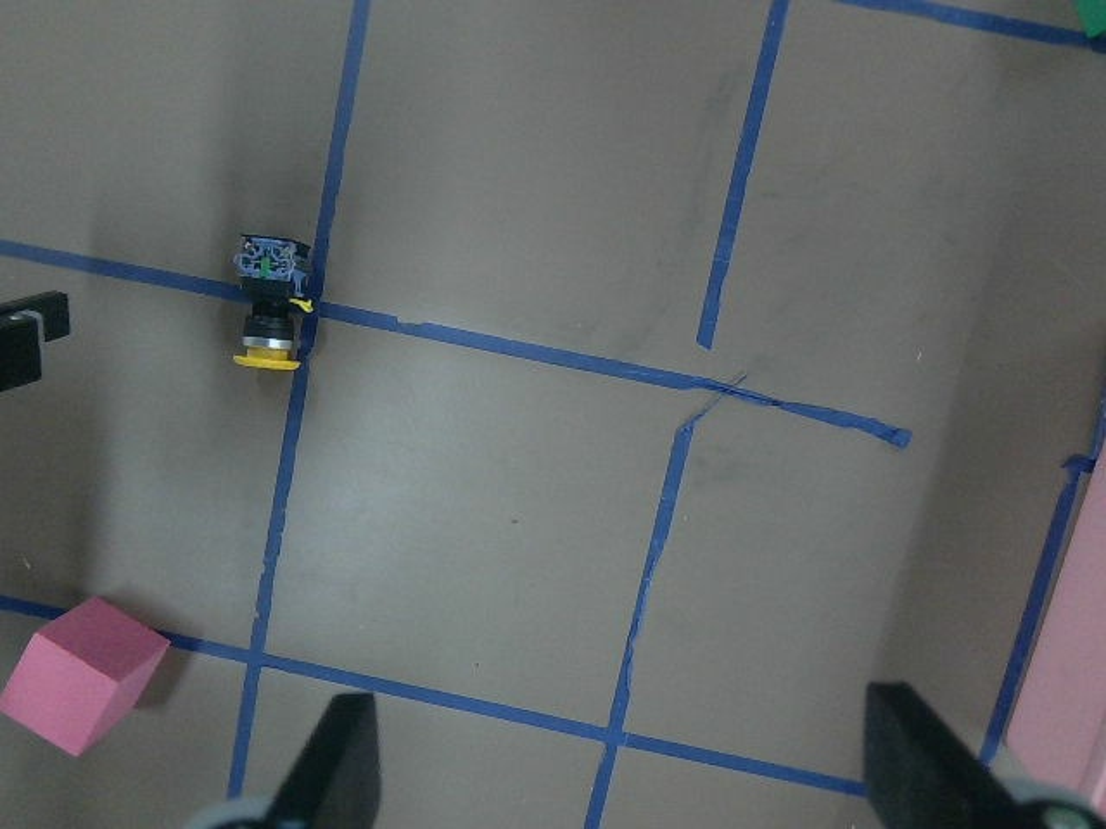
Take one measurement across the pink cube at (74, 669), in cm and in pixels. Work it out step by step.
Real size: about 8.0 cm
Edge pixels: (28, 641), (134, 706)
Size in the image = sqrt((134 - 28)^2 + (706 - 641)^2) = 124 px
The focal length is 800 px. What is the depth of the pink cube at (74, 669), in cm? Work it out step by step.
Depth = focal length * real size / size in the image = 800 * 8.0 / 124 = 51.6 cm
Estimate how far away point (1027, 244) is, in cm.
47.3
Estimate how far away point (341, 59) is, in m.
0.482
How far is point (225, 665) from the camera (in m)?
0.537
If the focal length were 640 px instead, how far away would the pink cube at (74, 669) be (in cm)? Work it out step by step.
Depth = focal length * real size / size in the image = 640 * 8.0 / 124 = 41.3 cm
